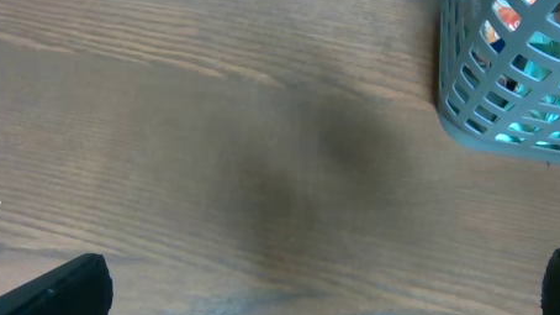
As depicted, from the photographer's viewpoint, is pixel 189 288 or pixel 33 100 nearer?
pixel 189 288

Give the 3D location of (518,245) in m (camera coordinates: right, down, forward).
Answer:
(0.202, 0.074, 0.330)

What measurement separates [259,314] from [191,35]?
0.282 metres

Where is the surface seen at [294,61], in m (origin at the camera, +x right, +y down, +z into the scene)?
(0.015, -0.099, 0.407)

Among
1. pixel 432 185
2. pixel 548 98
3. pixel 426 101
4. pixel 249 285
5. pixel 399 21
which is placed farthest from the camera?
pixel 399 21

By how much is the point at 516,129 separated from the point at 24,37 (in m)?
0.478

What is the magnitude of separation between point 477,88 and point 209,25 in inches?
11.00

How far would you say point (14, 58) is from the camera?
16.23 inches

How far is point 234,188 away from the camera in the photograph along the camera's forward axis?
1.162 ft

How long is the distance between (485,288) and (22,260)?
37.1cm

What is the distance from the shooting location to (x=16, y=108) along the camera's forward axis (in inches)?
15.30

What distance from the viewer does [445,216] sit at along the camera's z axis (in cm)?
34.1

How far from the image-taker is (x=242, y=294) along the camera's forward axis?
1.049 feet

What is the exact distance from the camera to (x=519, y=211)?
34.2 centimetres

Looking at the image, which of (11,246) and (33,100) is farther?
(33,100)

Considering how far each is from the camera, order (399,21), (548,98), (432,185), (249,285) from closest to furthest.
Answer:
(548,98), (249,285), (432,185), (399,21)

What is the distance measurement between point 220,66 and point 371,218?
8.28 inches

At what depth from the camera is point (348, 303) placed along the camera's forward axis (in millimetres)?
316

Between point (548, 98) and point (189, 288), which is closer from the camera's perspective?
point (548, 98)

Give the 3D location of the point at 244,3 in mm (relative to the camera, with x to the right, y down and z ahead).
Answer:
(-39, -172, 439)

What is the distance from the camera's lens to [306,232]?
13.30 inches

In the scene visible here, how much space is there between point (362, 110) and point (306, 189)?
9.7 centimetres

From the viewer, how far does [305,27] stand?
42.4 cm
